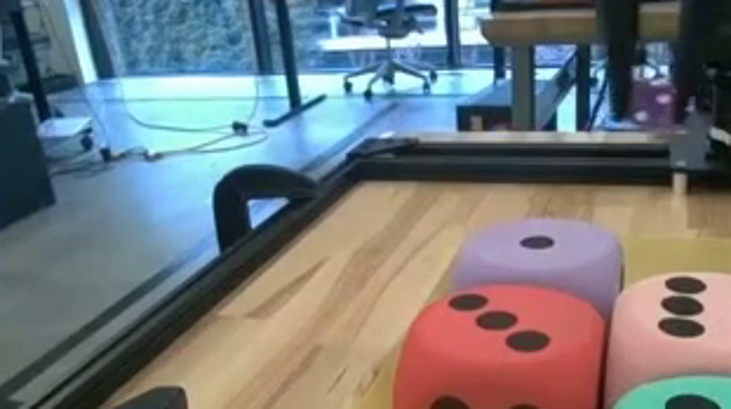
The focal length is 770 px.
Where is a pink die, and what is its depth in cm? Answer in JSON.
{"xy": [701, 323], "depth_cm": 29.7}
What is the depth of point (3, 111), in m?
3.418
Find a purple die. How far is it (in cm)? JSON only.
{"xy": [539, 252], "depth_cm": 37.4}
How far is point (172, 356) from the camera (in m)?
0.481
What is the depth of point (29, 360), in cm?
229.6
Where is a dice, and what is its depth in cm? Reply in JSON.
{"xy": [504, 349], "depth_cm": 29.0}
